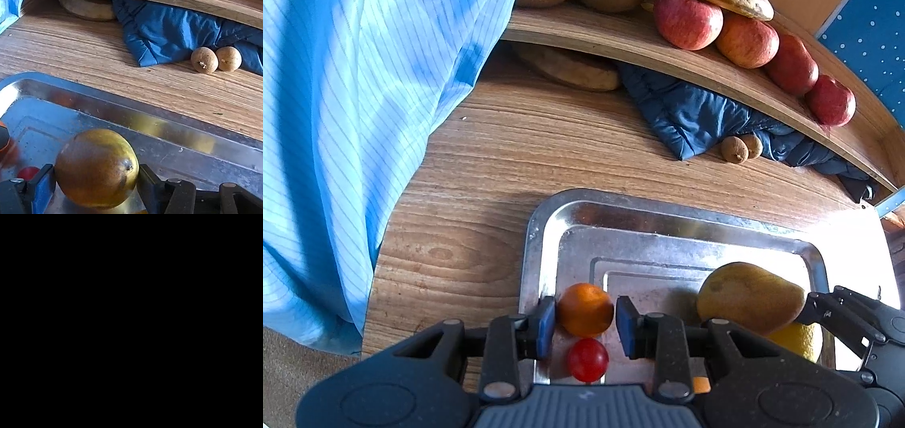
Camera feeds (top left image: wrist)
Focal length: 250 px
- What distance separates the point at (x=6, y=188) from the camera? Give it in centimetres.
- Somewhere near 8.1 cm.
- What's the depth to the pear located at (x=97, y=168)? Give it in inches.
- Roughly 4.4 in.
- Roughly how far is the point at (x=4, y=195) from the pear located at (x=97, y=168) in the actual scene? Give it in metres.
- Just about 0.046 m.
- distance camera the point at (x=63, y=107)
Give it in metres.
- Estimated at 0.226 m.
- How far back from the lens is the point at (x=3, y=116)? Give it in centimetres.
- Its depth is about 21.9 cm.
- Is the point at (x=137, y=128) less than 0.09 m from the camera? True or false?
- false
